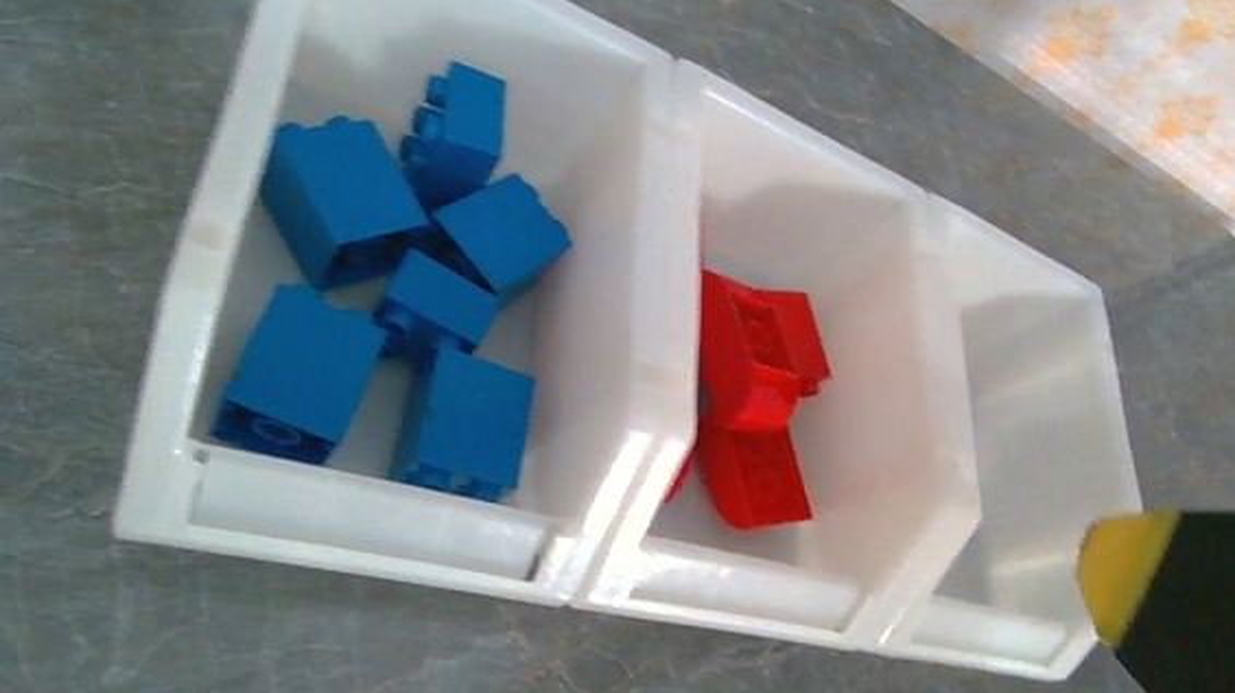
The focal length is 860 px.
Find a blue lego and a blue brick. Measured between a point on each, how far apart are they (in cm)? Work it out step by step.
Blue lego: at (293, 394), depth ~ 23.0 cm
Blue brick: at (464, 433), depth ~ 25.4 cm
Gap in the image plane ~ 4.1 cm
Depth gap = 25.4 - 23.0 = 2.4 cm
Straight-line distance = sqrt(gap in the image plane**2 + depth gap**2) = sqrt(4.1**2 + 2.4**2) = 4.8 cm
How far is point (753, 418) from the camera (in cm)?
30.7
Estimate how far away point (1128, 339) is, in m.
0.585
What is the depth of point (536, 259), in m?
0.288
